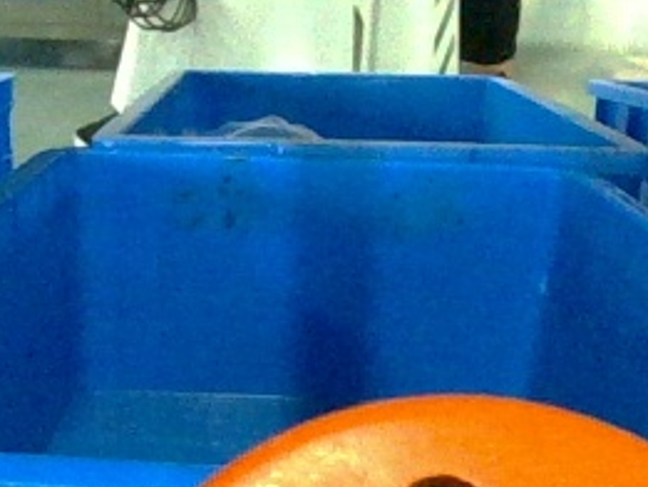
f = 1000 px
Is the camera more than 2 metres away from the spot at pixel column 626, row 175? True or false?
false
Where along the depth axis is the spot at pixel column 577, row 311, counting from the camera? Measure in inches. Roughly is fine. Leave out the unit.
22
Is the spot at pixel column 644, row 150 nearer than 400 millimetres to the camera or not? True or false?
false
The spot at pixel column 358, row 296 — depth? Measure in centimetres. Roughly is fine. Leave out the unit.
62
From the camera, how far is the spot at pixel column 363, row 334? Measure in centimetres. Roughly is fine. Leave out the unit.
63
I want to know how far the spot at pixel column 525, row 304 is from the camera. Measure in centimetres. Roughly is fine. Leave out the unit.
62
